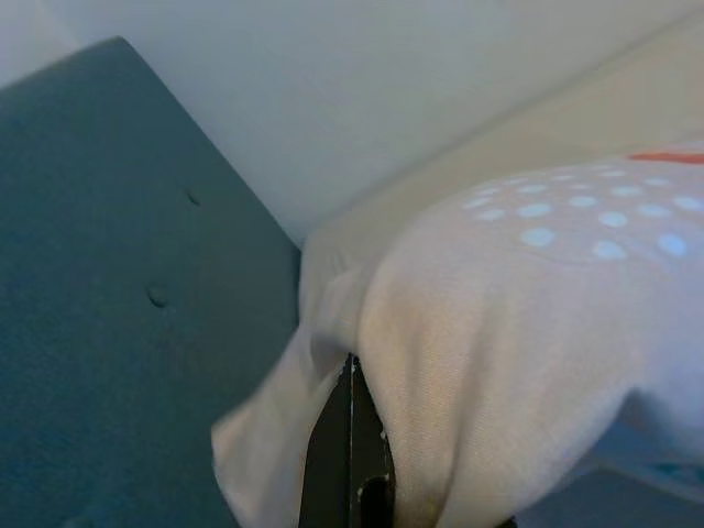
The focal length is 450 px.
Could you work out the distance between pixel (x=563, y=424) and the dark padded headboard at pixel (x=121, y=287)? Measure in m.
0.391 metres
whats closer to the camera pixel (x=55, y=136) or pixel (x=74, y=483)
pixel (x=74, y=483)
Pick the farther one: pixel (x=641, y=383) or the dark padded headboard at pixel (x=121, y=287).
the dark padded headboard at pixel (x=121, y=287)
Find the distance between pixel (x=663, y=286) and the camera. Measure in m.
0.089 metres
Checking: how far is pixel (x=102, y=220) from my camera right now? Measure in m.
0.410 metres
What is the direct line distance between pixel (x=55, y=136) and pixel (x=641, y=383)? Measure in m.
0.492 metres
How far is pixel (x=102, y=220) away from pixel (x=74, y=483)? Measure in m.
0.232 metres
